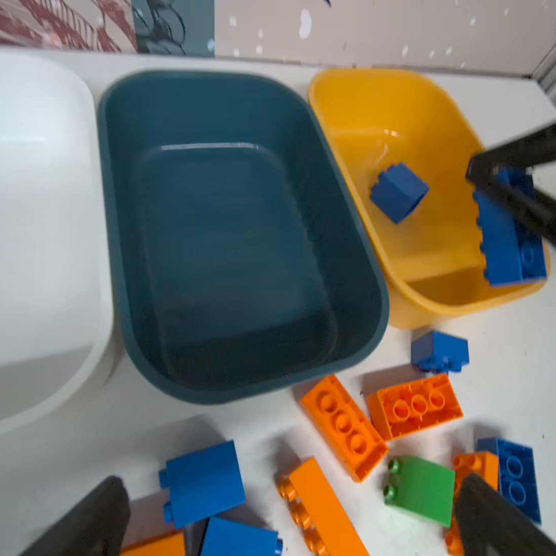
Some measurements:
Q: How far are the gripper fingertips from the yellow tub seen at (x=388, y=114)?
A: ~0.388 m
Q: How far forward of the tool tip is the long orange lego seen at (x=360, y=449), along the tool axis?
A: ~0.109 m
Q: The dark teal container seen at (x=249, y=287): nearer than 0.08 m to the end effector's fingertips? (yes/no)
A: No
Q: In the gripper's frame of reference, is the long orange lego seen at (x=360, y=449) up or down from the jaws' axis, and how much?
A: 0.112 m down
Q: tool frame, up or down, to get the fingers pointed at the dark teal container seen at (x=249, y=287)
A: Down
